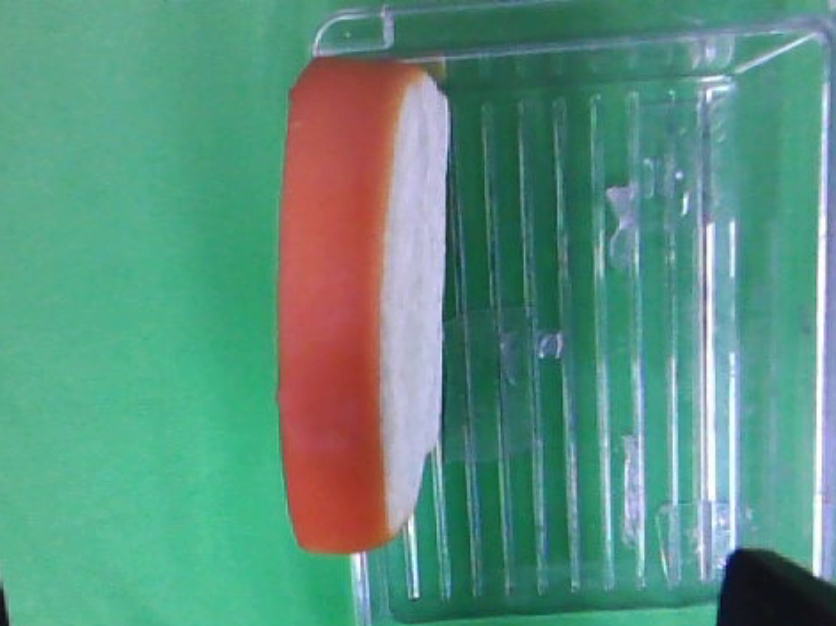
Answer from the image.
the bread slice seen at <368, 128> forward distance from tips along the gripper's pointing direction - 4.6 centimeters
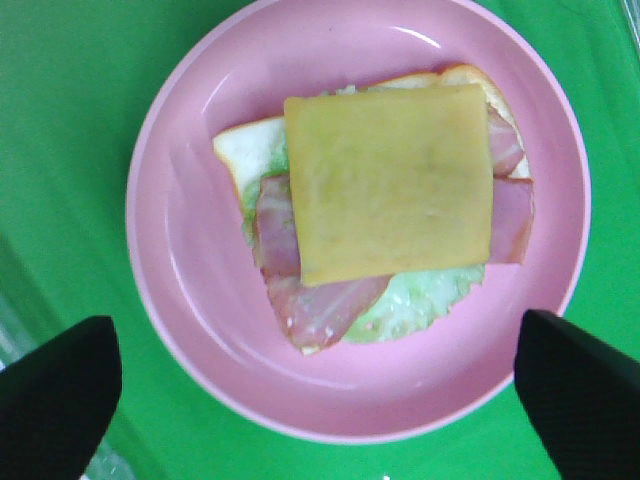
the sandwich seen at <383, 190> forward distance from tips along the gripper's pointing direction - 10.3 centimeters
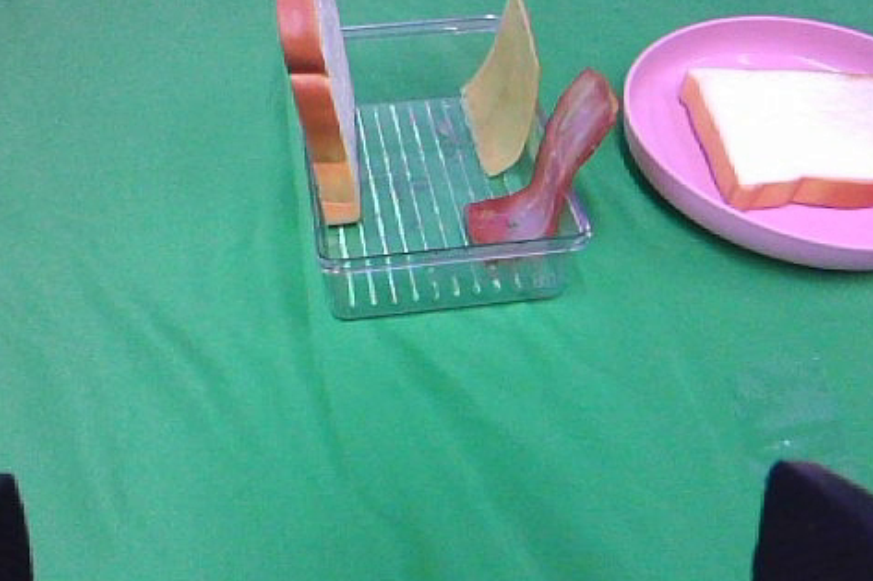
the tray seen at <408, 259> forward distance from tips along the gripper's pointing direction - 31.3 centimeters
